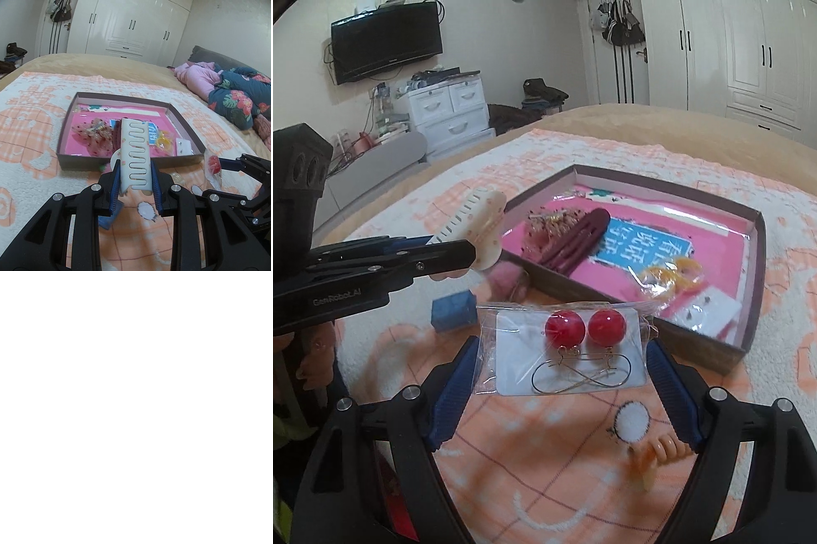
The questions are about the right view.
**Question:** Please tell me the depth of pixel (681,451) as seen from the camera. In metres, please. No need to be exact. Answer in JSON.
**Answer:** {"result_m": 0.11}

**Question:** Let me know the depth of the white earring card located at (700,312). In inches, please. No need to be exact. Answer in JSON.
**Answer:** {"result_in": 7}

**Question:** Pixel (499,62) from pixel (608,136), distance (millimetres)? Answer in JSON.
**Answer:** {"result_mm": 1881}

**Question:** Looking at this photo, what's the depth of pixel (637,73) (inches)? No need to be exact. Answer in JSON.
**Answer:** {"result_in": 87}

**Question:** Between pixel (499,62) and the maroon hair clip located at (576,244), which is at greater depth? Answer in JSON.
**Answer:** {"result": "pixel (499,62)"}

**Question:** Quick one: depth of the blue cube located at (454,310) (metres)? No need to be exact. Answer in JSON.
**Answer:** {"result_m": 0.22}

